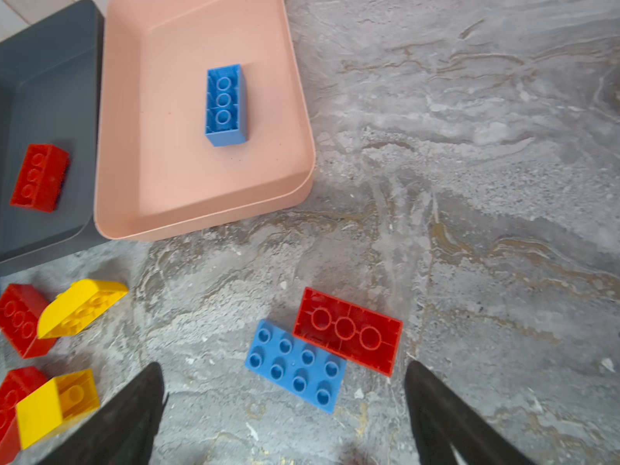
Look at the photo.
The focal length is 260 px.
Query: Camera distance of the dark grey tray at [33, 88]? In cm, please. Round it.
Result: I'd estimate 34 centimeters.
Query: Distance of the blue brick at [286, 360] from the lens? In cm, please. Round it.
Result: Close to 17 centimeters.
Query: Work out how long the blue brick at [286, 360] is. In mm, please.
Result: Somewhere around 63 millimeters.
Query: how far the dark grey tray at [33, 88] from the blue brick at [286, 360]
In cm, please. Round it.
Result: Around 45 centimeters.
